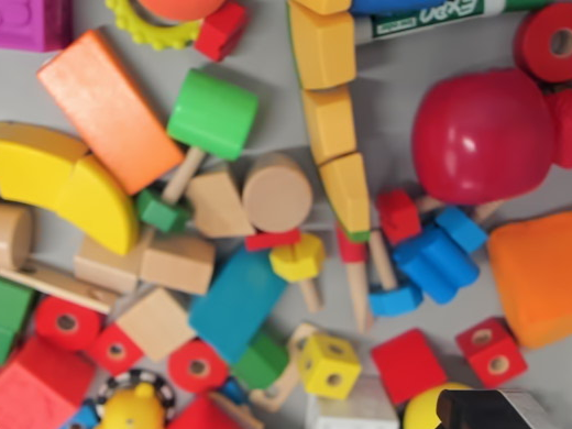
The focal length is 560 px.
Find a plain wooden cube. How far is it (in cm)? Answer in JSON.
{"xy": [154, 321], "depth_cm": 39.6}
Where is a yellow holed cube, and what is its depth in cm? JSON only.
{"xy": [329, 366], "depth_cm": 38.8}
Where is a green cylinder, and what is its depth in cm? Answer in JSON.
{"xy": [212, 113], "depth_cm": 32.2}
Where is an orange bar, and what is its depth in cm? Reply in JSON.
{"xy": [110, 110], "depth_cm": 33.9}
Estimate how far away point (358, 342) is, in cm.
42.3
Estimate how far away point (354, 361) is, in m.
0.397
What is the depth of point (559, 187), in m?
0.377
